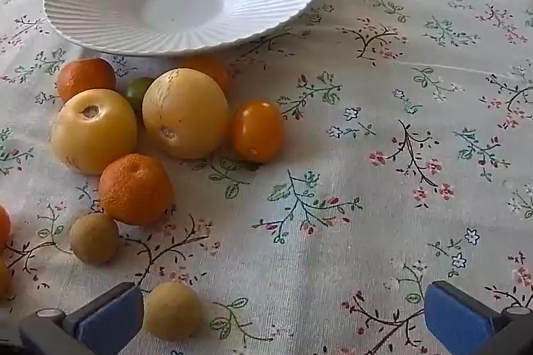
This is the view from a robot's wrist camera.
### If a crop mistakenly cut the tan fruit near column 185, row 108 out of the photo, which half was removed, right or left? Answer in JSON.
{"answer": "left"}

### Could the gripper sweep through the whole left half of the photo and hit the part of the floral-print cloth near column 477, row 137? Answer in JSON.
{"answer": "no"}

